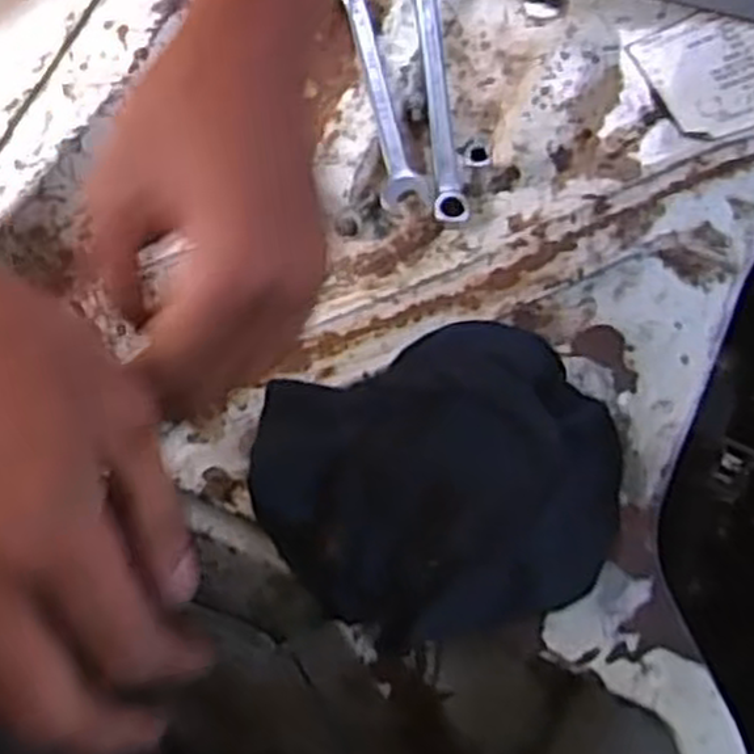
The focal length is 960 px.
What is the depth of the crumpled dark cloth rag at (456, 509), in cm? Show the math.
Edge pixels: (246, 481), (623, 481)
Actual size ≈ 15.5 cm
Apparent size = 623 - 246 = 377 px
Distance = focal length · actual size / apparent size = 960 · 15.5 / 377 = 39.5 cm
